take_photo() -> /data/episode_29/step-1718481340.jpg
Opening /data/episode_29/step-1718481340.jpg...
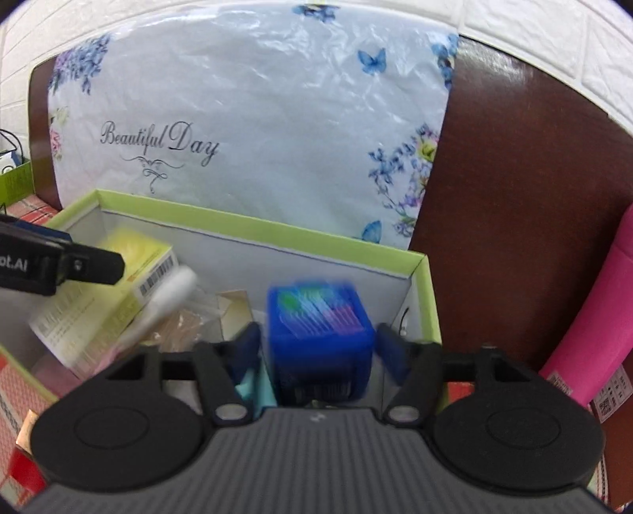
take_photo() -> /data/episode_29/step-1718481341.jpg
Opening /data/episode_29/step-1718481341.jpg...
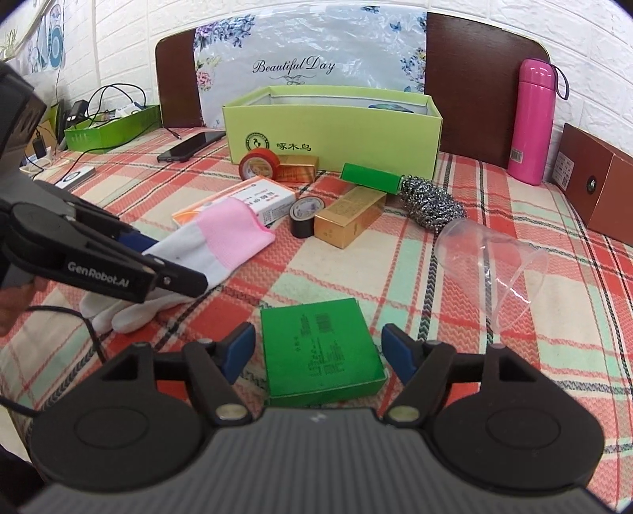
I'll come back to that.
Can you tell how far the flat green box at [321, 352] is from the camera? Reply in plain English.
I'd estimate 136 mm.
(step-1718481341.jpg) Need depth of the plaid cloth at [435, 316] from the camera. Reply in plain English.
That's 191 mm.
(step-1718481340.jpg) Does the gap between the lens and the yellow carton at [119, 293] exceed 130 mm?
Yep.
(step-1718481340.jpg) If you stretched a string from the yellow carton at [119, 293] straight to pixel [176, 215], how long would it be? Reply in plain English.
Roughly 71 mm in a straight line.
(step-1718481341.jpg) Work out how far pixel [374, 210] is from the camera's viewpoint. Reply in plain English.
That's 274 mm.
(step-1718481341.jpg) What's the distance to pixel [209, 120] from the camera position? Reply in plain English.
The camera is 603 mm from pixel [209, 120].
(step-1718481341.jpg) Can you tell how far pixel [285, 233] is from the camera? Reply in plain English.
About 268 mm.
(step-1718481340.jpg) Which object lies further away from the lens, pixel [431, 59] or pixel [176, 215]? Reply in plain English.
My answer is pixel [176, 215].
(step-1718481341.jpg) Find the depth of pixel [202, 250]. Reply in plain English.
Depth: 213 mm.
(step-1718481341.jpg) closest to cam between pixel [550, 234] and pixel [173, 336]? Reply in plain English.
It looks like pixel [173, 336] is nearer.
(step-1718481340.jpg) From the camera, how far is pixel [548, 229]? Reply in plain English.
It's roughly 161 mm from the lens.
